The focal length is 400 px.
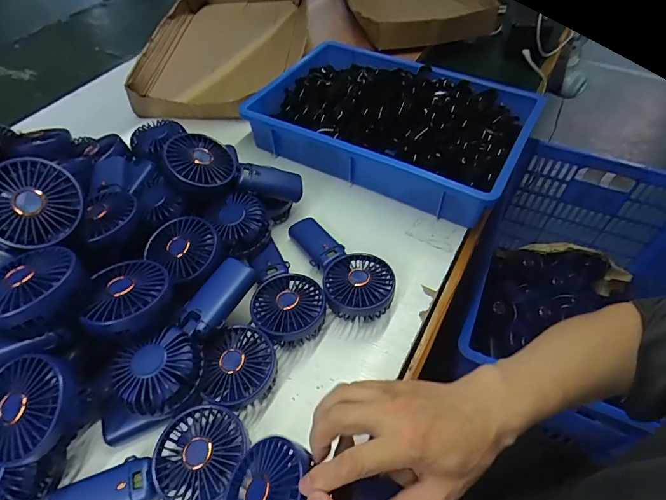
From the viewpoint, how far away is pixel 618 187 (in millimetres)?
1080

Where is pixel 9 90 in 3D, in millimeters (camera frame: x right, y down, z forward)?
(-780, -386, 974)

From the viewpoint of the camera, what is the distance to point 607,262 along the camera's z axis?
3.858 feet

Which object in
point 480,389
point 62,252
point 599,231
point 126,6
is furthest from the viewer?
point 126,6

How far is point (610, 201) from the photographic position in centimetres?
110.5

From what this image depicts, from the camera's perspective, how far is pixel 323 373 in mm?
460

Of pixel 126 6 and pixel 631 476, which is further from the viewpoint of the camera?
pixel 126 6

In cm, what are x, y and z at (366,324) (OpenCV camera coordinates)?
(4.2, 9.2, 49.6)

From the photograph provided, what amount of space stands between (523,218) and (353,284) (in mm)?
857

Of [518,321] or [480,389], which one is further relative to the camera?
[518,321]

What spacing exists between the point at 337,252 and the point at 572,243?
0.970 metres

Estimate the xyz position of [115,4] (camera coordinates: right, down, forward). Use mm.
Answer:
(-684, -774, 1271)

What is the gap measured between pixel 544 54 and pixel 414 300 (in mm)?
750

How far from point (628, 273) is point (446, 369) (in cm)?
84.4

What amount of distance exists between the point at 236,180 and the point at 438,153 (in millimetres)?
295

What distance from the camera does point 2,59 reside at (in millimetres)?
1107

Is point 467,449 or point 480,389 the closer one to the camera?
point 467,449

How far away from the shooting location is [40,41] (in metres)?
1.118

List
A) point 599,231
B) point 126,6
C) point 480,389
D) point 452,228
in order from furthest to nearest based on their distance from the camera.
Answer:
1. point 126,6
2. point 599,231
3. point 452,228
4. point 480,389

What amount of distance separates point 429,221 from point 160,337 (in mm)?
401

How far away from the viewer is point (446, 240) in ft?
1.937

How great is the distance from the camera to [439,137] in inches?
24.32

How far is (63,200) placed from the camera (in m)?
0.401
